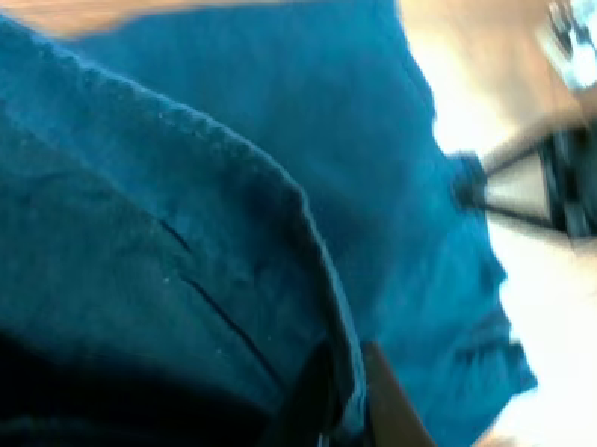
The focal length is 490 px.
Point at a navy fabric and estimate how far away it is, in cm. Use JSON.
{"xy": [167, 180], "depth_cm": 27.6}
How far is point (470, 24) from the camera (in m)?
0.410
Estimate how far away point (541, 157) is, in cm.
26.8
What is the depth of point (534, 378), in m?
0.417
